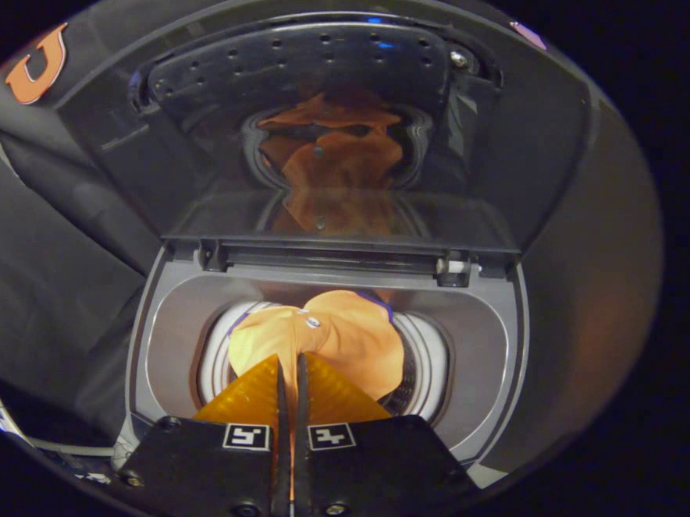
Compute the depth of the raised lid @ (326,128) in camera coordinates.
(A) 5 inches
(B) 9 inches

A

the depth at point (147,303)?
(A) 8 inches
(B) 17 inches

A

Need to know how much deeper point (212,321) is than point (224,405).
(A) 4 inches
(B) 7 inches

B

